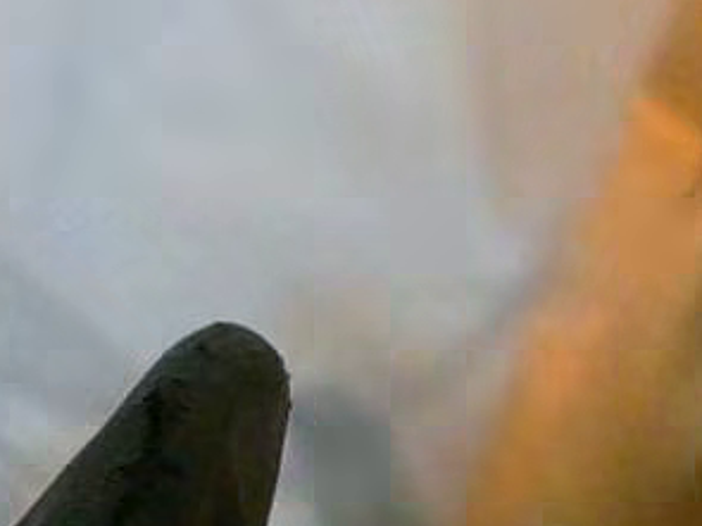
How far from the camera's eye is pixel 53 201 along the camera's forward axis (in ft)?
0.420

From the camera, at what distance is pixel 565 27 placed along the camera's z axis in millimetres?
120

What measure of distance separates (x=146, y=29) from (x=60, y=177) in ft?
0.073

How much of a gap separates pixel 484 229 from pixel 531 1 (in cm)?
3.1

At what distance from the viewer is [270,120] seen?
0.411ft

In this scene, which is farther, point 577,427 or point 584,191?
point 584,191

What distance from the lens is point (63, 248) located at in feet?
0.417

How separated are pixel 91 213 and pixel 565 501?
0.070m

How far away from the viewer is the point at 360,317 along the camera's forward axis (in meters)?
0.120

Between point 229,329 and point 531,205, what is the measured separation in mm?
39

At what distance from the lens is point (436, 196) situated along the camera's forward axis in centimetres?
12.0

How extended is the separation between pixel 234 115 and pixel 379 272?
28 millimetres

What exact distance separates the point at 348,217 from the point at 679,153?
4.3 centimetres

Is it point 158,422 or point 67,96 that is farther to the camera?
point 67,96

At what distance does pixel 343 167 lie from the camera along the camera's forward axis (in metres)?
0.123

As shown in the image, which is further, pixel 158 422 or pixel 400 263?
pixel 400 263

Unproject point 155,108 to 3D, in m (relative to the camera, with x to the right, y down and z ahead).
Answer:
(-0.025, -0.020, 0.128)

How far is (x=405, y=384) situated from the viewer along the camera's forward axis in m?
0.118

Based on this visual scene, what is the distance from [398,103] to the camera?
0.403ft

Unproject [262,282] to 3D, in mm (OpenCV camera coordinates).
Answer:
(-11, 3, 123)

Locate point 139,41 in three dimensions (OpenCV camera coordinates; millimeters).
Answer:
(-27, -29, 130)
